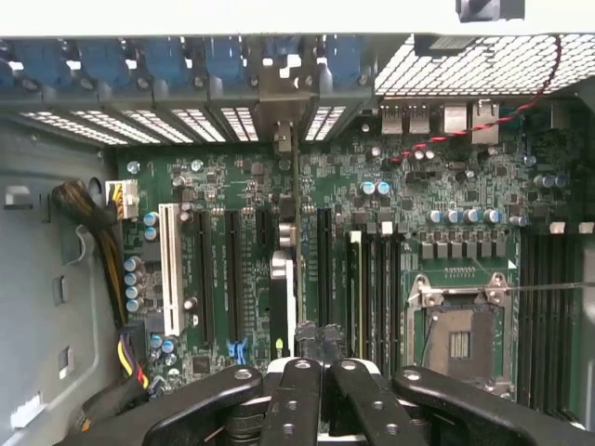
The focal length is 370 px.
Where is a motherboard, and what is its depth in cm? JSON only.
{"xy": [402, 236], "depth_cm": 23.8}
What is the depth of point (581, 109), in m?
0.225
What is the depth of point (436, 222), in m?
0.254
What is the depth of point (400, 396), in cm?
9.7
